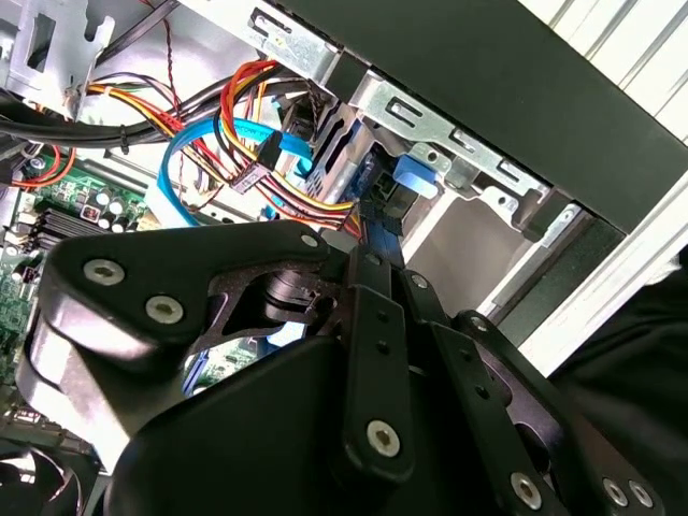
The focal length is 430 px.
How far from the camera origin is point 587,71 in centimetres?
13.3

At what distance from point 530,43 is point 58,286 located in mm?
136

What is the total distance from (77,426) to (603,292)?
0.466 m

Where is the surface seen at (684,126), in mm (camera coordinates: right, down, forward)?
(278, -105, 342)

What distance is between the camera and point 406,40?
123 mm

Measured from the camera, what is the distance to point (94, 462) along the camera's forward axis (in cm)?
35.4

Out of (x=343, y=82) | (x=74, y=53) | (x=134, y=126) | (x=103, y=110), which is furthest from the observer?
(x=103, y=110)

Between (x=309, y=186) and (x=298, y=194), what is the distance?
6.4 cm

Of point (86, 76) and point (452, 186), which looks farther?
point (86, 76)

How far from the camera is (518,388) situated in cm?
10.3

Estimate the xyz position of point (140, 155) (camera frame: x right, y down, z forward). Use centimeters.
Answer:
(-13.9, -6.9, 29.1)

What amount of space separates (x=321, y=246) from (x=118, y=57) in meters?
0.226

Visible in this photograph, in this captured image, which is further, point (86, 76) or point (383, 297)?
point (86, 76)

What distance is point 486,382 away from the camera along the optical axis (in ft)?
0.289

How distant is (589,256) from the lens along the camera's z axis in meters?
0.170

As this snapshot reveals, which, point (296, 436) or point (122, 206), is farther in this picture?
point (122, 206)

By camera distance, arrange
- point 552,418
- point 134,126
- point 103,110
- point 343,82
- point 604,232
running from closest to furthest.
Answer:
point 552,418, point 343,82, point 604,232, point 134,126, point 103,110

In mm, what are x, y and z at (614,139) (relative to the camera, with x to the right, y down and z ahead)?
(94, -40, 146)

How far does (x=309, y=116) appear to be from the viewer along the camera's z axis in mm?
262

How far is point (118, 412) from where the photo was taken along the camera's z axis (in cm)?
6.3

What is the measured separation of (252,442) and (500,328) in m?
0.146

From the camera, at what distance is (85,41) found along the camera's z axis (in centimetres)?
20.8

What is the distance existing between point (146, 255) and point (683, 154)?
0.179m
